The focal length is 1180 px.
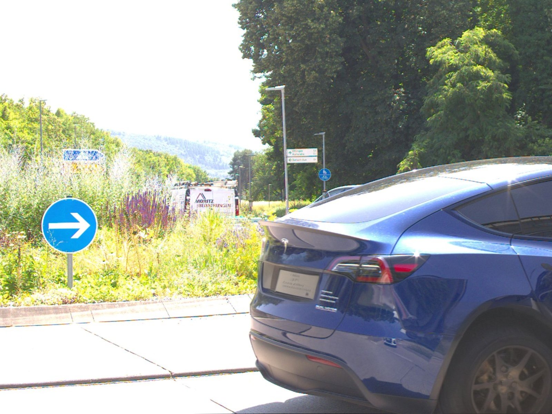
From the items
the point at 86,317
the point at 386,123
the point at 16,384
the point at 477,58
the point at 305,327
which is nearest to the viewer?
the point at 305,327

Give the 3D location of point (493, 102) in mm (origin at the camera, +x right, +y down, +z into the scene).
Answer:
(9346, -4441, 50747)

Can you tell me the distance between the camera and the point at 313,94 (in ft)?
192

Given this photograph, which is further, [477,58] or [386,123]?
[386,123]

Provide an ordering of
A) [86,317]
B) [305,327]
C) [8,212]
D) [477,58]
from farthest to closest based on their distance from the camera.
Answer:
1. [477,58]
2. [8,212]
3. [86,317]
4. [305,327]

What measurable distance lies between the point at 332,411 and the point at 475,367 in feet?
2.71

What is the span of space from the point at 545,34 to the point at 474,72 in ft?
26.7

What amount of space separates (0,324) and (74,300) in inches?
47.8

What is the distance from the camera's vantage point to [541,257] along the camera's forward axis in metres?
6.58

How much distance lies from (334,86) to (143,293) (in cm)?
4668

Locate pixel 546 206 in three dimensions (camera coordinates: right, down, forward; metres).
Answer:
(1.81, 0.00, 7.87)

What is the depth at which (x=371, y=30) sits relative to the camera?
60328mm

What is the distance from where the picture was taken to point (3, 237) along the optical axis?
15.3 m

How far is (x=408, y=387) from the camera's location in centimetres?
614

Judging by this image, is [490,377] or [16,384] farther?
[16,384]

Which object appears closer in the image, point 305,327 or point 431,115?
point 305,327

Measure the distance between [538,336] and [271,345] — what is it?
1469 millimetres

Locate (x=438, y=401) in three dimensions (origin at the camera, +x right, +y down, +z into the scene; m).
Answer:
(0.86, 1.02, 6.22)

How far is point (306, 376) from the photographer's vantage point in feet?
20.2

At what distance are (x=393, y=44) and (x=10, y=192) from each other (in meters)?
44.5

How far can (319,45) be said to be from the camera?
58.6m

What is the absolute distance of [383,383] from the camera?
6081 millimetres

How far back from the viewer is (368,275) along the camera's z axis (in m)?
6.26
